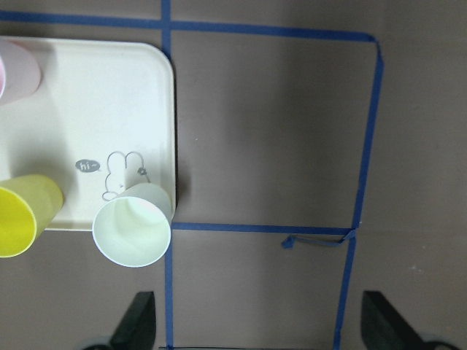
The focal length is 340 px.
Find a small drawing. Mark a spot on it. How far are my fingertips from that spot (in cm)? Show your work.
Where the fingertips would meet: at (261, 297), depth: about 16.0 cm
Small drawing: at (86, 165), depth: about 40.1 cm
Ahead = object depth - fingertip depth = 40.1 - 16.0 = 24.1 cm
Right of the fingertips: about -18.9 cm
Down from the fingertips: about -7.0 cm
Distance = sqrt(ahead^2 + right^2 + down^2) = sqrt(24.1^2 + (-18.9)^2 + (-7.0)^2) = 31.4 cm
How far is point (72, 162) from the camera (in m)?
0.399
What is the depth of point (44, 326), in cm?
46.1
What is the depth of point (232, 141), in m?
0.401
